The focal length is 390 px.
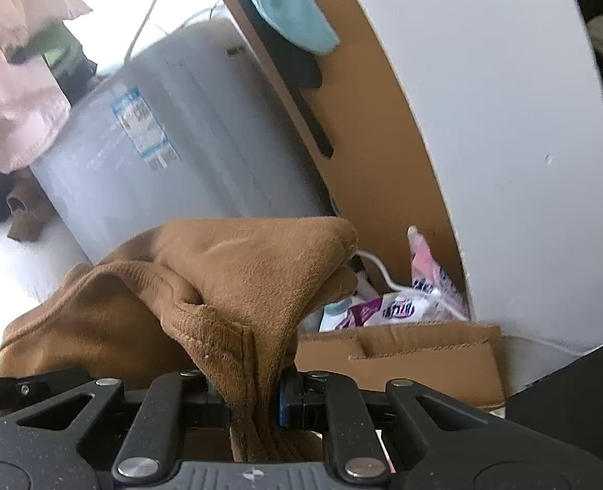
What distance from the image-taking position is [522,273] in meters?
0.415

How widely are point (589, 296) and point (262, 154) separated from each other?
0.569 meters

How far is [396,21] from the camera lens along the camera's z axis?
13.35 inches

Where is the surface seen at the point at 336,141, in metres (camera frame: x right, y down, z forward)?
(0.065, -0.187, 0.684)

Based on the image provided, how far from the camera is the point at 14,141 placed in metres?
0.552

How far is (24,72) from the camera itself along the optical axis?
425 millimetres

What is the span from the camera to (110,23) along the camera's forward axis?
0.808 meters

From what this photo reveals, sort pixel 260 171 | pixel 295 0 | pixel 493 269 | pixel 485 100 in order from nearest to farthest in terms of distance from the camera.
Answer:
pixel 485 100, pixel 493 269, pixel 295 0, pixel 260 171

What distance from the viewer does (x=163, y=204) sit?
0.595 m

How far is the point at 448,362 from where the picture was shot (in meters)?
0.483

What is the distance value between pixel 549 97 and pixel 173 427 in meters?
0.430

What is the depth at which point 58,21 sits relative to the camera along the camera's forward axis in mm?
466

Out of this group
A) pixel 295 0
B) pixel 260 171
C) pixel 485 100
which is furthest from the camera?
pixel 260 171

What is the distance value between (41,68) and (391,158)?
0.609 meters

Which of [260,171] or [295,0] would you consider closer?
[295,0]

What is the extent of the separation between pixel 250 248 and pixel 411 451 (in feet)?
0.262

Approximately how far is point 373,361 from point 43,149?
0.666m

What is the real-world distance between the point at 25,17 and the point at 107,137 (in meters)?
0.253

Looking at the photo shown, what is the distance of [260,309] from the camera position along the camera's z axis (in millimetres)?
108

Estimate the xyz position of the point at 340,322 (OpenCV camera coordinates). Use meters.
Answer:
(0.066, 0.128, 0.637)

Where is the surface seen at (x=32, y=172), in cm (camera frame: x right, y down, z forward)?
(-55.2, -16.2, 65.1)

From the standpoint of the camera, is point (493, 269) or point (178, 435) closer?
point (178, 435)
